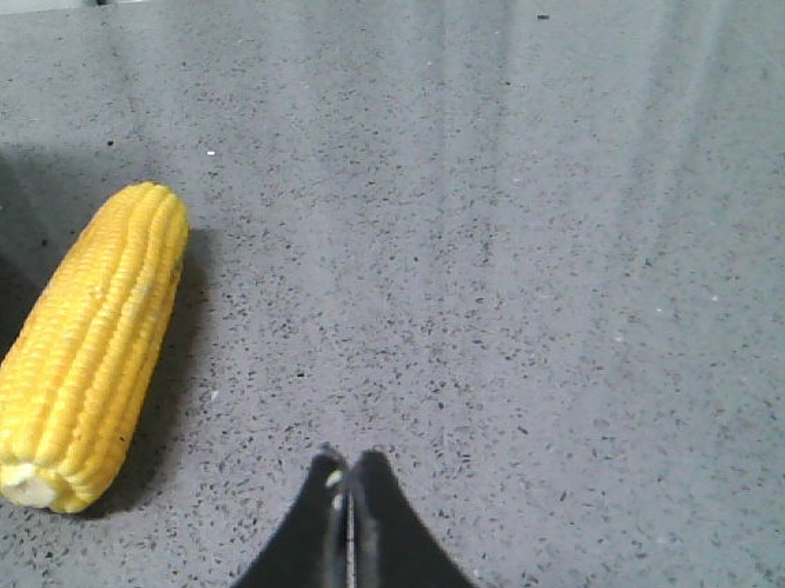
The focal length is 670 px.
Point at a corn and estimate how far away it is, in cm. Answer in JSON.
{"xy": [55, 421], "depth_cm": 21.6}
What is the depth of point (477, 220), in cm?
34.2
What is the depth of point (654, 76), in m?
0.43
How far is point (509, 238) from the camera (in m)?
0.33
